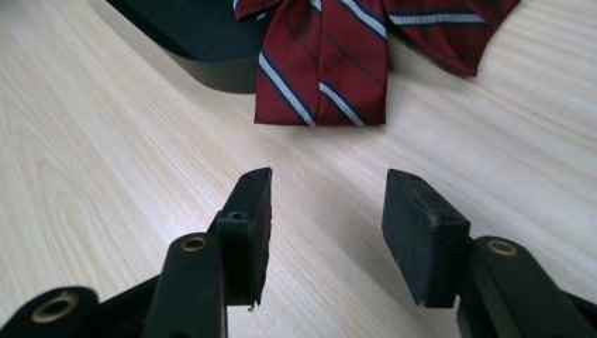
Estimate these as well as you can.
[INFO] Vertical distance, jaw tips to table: 4 cm
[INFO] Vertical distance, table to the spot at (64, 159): 0 cm
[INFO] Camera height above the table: 14 cm
